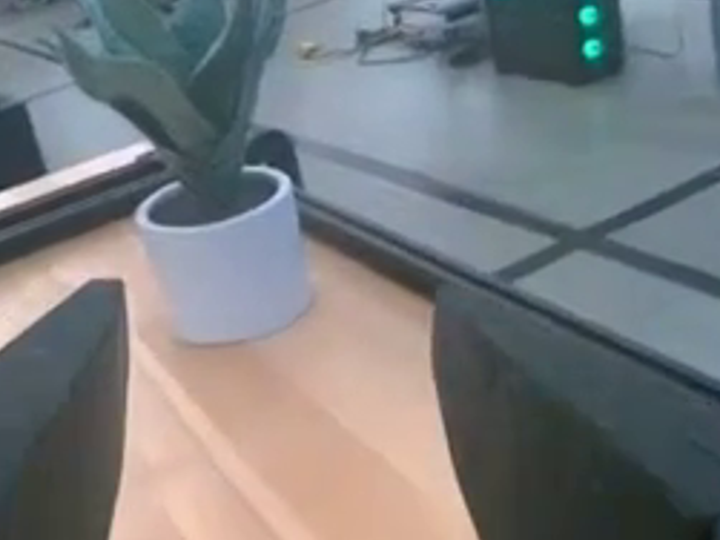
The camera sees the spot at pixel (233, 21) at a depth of 46 centimeters.
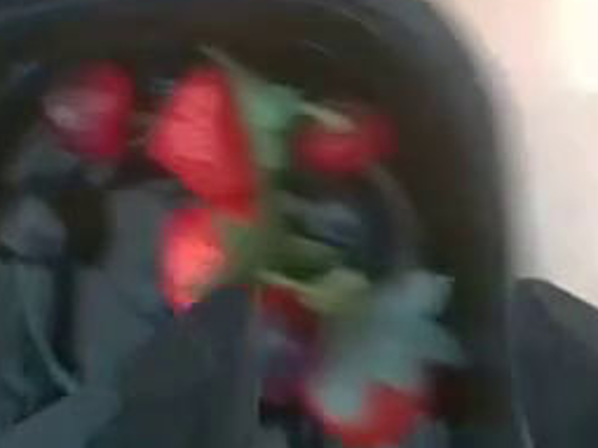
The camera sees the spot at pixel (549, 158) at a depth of 19 centimeters.
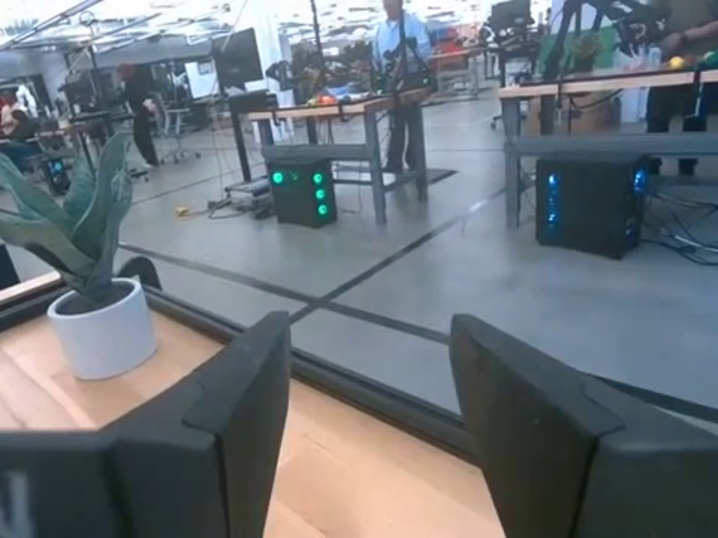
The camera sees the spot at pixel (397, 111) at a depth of 367 centimeters.
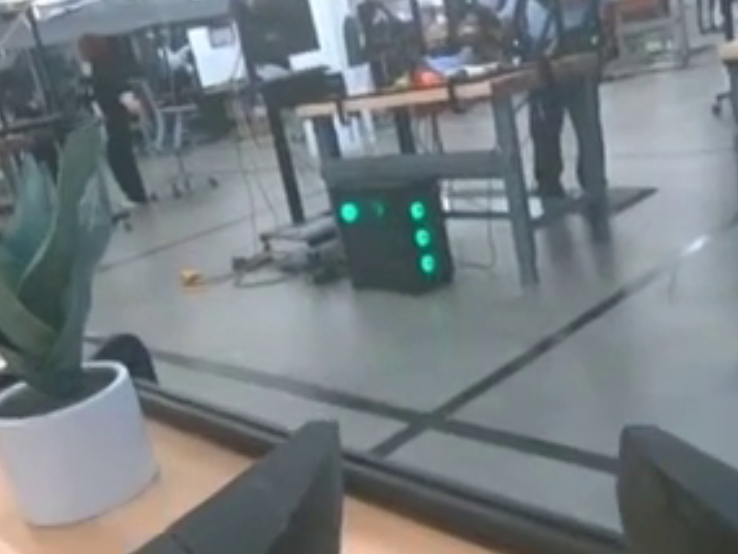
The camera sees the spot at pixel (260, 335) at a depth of 356 centimeters.
